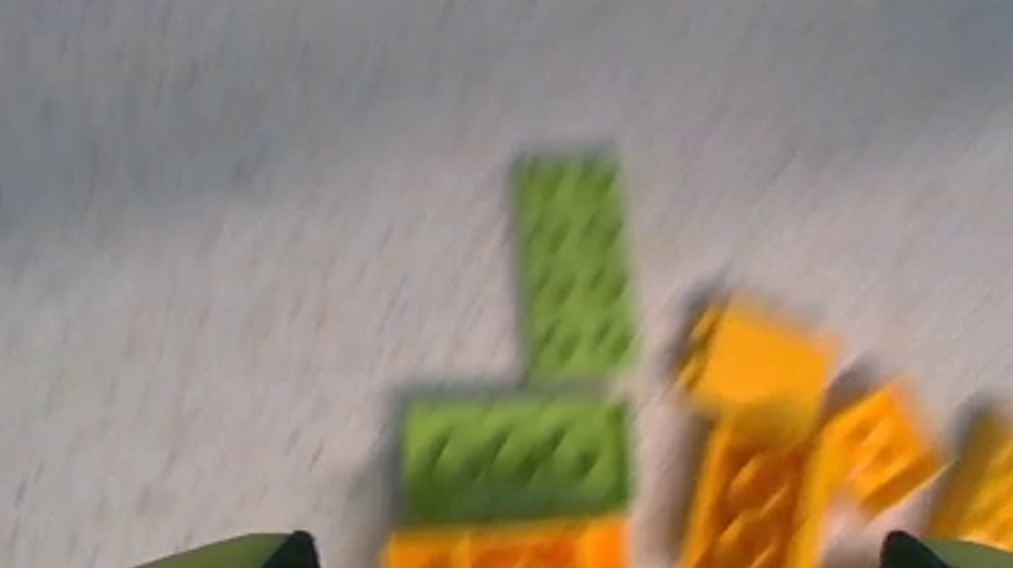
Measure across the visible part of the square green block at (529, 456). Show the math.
True size ≈ 6.4 cm
Edges: (404, 461), (631, 453)
Size in the image = √((631 - 404)² + (461 - 453)²) = 227 px
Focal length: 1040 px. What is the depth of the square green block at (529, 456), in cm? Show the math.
Distance from the camera = focal length · true size / size in the image = 1040 · 6.4 / 227 = 29.3 cm
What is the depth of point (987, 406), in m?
0.337
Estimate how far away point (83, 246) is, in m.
0.280
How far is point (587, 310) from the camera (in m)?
0.303
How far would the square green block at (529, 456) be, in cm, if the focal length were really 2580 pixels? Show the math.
Distance from the camera = focal length · true size / size in the image = 2580 · 6.4 / 227 = 72.7 cm
